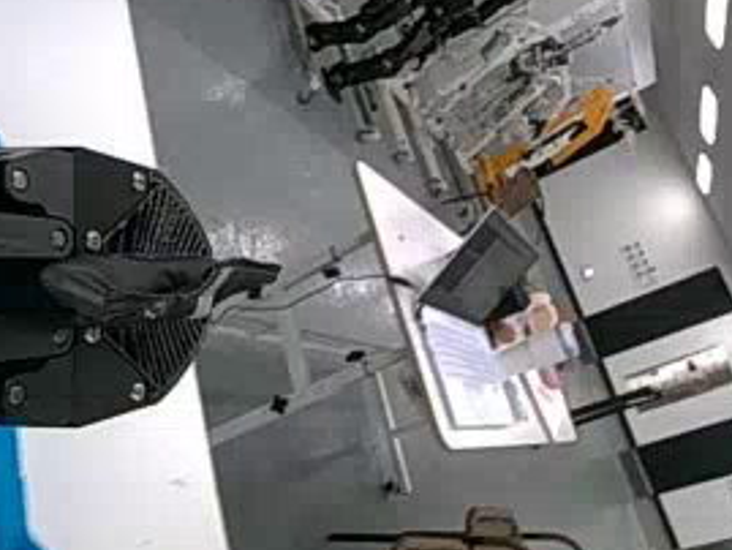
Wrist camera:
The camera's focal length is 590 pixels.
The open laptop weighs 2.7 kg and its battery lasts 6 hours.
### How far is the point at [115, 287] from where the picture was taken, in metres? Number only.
0.15

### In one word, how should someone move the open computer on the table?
Carefully

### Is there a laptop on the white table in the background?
Yes, an open dark laptop is on the white table.

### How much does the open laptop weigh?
The open laptop weighs 2.7 kg.

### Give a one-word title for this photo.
Workspace

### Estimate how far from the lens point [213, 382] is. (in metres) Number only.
1.61

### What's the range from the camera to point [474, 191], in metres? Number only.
5.68

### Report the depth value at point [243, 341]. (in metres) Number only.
1.80

